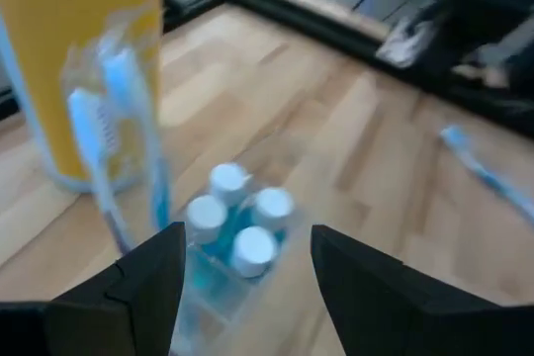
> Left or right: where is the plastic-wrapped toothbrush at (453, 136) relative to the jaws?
Right.
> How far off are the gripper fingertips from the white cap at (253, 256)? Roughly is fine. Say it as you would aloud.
Seven centimetres.
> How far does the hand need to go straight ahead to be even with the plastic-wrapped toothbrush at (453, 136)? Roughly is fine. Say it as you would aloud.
Thirty-two centimetres.
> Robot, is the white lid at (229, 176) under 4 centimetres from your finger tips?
No.
